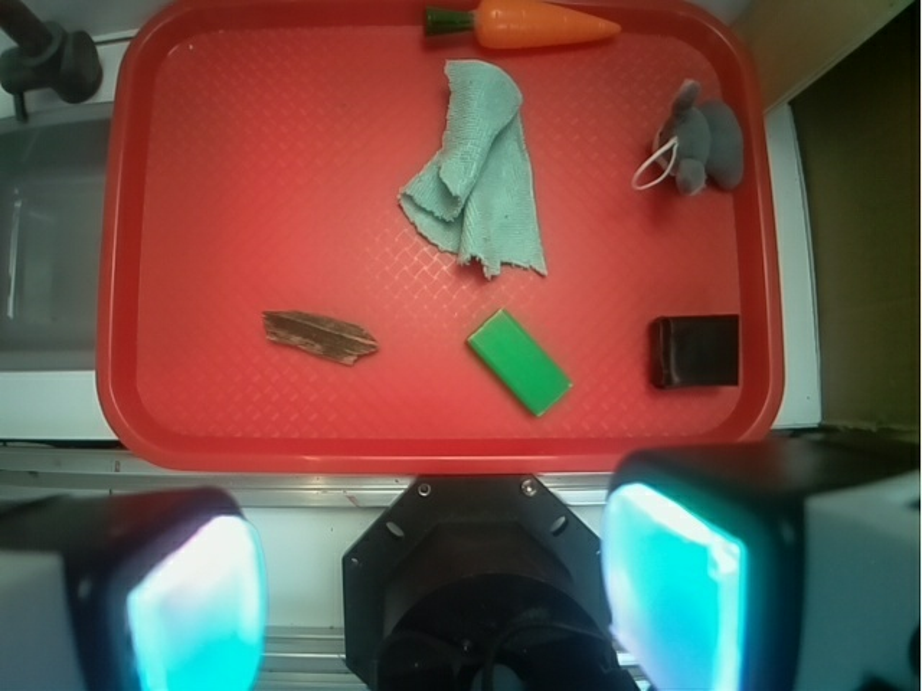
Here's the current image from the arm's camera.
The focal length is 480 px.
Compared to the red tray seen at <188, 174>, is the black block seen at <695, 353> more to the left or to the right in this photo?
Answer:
right
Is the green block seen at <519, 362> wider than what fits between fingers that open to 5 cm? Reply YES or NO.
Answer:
NO
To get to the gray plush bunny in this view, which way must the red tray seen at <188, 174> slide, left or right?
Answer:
right
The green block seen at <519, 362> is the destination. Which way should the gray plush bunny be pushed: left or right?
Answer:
left
